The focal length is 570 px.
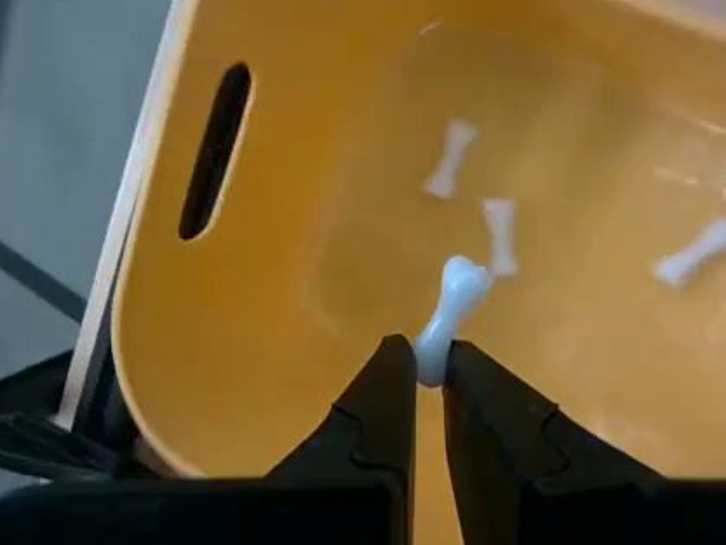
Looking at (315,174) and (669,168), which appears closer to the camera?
(669,168)

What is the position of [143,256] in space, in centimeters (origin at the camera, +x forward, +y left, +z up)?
(13.9, 5.4, 0.4)

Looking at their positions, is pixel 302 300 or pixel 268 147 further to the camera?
pixel 302 300

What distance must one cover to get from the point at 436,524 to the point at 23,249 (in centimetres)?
154.0

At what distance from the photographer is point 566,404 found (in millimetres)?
184

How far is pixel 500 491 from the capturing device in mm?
66

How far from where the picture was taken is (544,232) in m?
0.173

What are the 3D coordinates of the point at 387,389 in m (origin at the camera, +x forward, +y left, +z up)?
(0.081, -0.004, -0.017)

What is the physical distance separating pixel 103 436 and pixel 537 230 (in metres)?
0.198

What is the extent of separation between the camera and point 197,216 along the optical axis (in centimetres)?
15.0

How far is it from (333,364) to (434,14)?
11.7 centimetres

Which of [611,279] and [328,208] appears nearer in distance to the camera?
[611,279]

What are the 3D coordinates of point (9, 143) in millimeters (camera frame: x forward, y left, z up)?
(1354, 841, 307)

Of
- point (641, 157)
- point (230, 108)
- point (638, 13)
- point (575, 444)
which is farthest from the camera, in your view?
point (641, 157)

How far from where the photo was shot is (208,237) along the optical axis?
155 millimetres

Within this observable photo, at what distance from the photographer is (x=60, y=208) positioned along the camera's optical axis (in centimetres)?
134.5

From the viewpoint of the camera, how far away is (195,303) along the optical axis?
0.161 m

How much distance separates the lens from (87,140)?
1.269 m

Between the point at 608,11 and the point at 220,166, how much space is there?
99mm

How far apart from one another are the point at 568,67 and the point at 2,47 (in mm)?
1507

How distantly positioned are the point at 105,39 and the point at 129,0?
100 millimetres

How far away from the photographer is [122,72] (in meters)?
1.195

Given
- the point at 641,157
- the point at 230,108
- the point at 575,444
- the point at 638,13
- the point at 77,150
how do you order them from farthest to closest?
the point at 77,150
the point at 641,157
the point at 230,108
the point at 638,13
the point at 575,444
